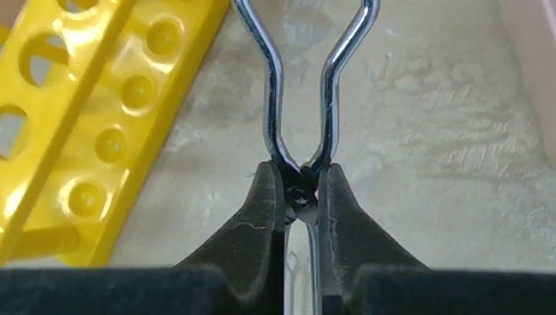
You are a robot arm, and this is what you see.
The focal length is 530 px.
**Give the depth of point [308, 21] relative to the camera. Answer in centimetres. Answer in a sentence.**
The range from the camera to point [308, 21] is 27.8 centimetres.

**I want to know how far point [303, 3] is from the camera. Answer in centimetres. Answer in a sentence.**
The camera sees point [303, 3] at a depth of 27.9 centimetres.

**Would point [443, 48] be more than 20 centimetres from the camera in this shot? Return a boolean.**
true

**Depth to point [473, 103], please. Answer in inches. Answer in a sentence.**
Point [473, 103] sits 10.1 inches from the camera.

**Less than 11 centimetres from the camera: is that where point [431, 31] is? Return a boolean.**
false

